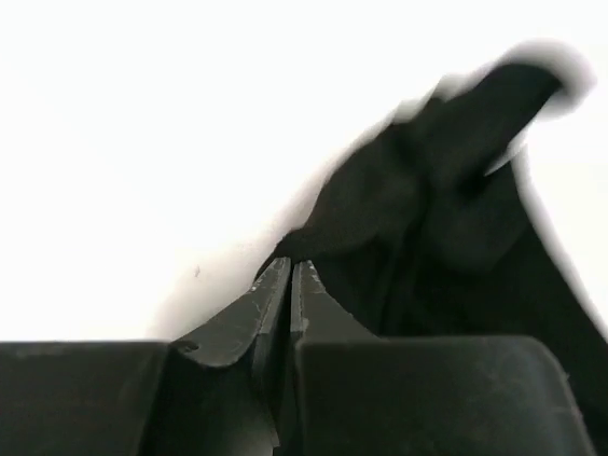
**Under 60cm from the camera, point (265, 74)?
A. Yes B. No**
A. Yes

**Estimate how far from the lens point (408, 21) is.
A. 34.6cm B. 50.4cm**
A. 34.6cm

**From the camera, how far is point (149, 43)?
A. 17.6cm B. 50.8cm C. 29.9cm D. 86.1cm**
C. 29.9cm

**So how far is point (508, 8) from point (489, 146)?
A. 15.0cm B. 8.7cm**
A. 15.0cm

